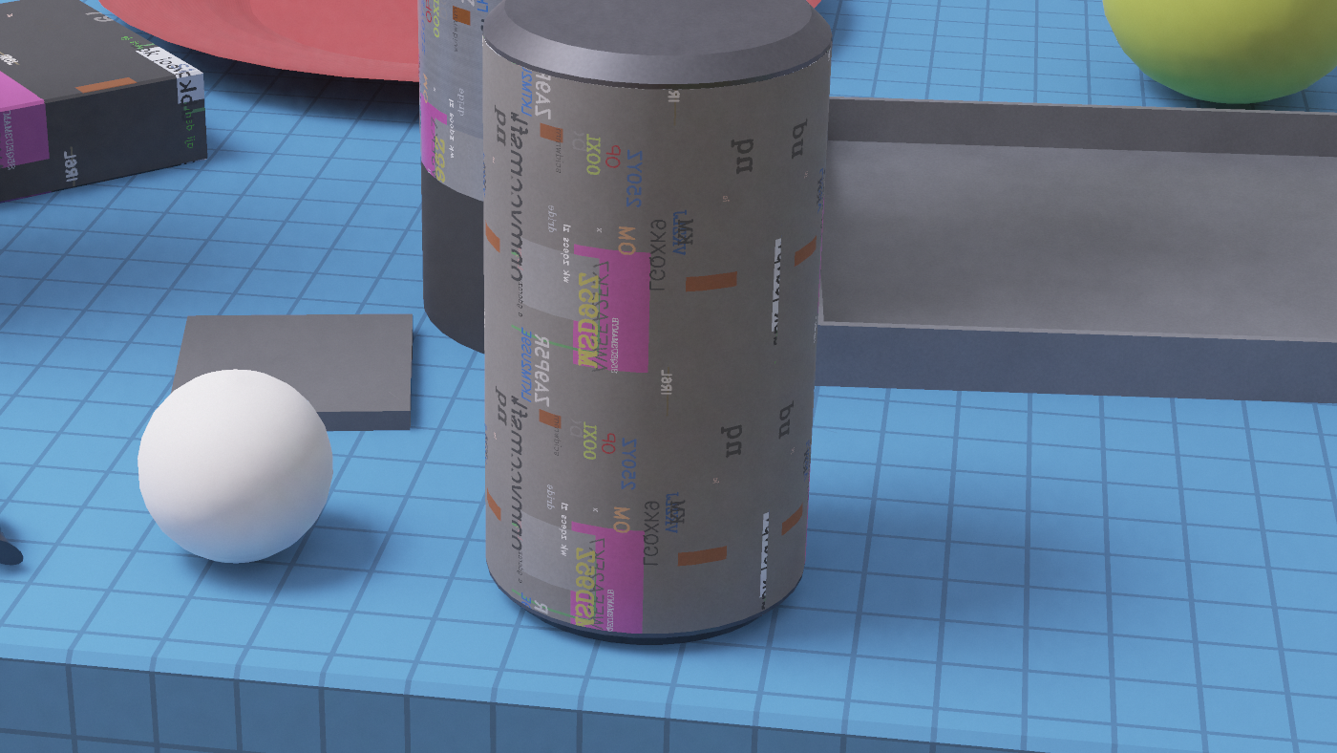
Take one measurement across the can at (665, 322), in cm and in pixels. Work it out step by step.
Physical size ≈ 6.4 cm
Opposite edges: (484, 322), (817, 322)
Size in pixels = 817 - 484 = 333 px
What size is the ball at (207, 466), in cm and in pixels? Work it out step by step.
Physical size ≈ 3.9 cm
Opposite edges: (138, 466), (332, 466)
Size in pixels = 332 - 138 = 194 px
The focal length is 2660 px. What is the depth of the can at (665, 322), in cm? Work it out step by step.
Depth = focal length · physical size / size in pixels = 2660 · 6.4 / 333 = 51.1 cm
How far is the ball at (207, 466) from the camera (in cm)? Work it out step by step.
Depth = focal length · physical size / size in pixels = 2660 · 3.9 / 194 = 53.5 cm
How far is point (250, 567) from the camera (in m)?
0.552
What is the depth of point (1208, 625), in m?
0.540
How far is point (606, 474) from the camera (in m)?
0.508
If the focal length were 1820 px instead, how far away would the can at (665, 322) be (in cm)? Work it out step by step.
Depth = focal length · physical size / size in pixels = 1820 · 6.4 / 333 = 35.0 cm
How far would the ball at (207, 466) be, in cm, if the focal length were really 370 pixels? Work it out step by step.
Depth = focal length · physical size / size in pixels = 370 · 3.9 / 194 = 7.4 cm
